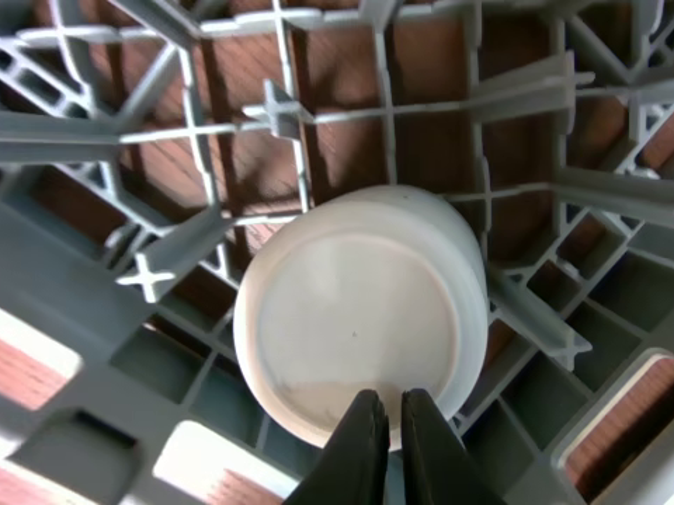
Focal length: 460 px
How far do you reckon pixel (590,415) is from the upturned pale bowl at (351,316)? Report lengths in mm.
130 millimeters.
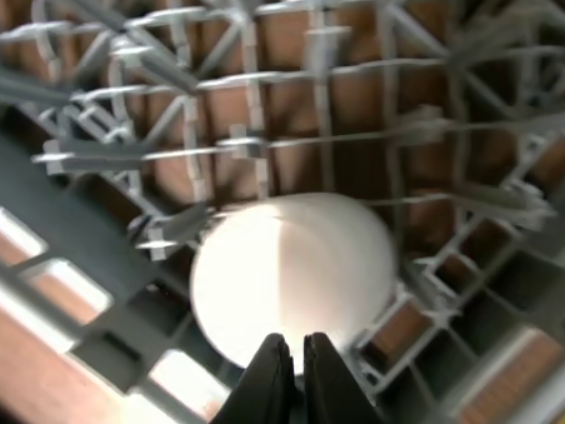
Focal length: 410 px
How far do you reckon pixel (348,170) is from the cup at (293,274)? Report lengths in mm.
130 millimeters.
